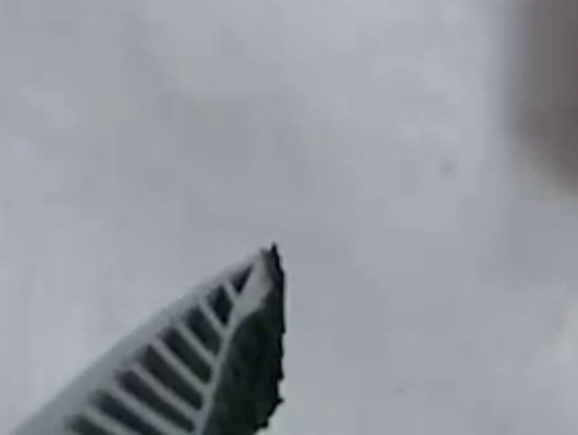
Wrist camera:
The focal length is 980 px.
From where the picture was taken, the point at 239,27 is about 28.2 cm away.
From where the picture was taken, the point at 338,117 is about 28.3 cm away.
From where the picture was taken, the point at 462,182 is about 28.6 cm away.
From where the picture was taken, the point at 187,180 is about 28.4 cm away.
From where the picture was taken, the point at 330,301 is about 28.8 cm away.
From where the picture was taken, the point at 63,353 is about 29.0 cm away.
